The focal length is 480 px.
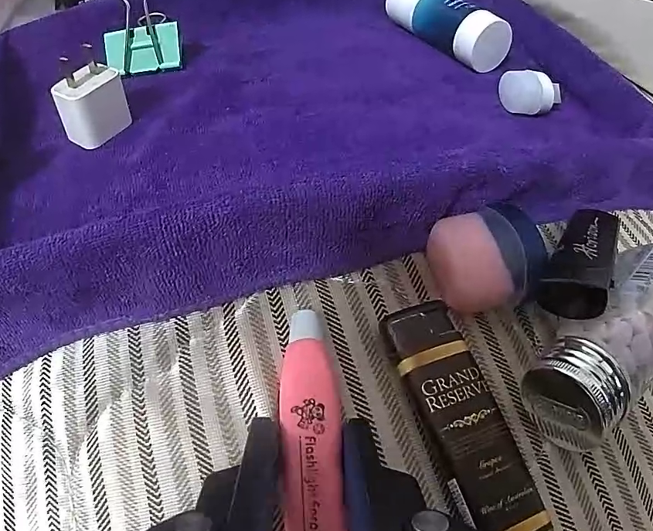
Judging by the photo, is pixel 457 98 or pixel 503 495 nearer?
pixel 503 495

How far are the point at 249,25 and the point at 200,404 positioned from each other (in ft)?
0.761

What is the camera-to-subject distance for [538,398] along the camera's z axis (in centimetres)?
12.2

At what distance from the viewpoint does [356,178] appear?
134 millimetres

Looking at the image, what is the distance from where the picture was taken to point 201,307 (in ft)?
0.476

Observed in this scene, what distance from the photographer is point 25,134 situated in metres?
0.197

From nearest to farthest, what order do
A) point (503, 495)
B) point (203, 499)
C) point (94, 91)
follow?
point (203, 499), point (503, 495), point (94, 91)

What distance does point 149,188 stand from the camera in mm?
175

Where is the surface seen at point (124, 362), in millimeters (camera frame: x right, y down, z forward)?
(-63, 29, 135)

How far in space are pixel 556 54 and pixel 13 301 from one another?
29.4 centimetres

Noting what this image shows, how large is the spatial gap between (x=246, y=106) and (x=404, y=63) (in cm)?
9.5

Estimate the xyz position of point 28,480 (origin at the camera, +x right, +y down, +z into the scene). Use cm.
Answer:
(-8.8, 6.1, 10.9)

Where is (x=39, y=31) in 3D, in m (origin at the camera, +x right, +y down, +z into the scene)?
(-0.168, -0.146, 0.222)

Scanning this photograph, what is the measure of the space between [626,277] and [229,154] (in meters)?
0.154

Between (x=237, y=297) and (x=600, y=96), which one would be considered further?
(x=600, y=96)

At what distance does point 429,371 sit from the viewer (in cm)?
12.9

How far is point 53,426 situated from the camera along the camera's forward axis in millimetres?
120

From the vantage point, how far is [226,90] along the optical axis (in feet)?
0.718

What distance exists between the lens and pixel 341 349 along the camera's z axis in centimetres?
14.3

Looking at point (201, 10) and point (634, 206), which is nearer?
point (634, 206)

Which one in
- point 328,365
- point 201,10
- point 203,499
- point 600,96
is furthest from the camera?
point 201,10

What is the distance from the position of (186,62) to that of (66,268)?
0.165 metres

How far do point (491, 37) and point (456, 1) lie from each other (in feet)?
0.102
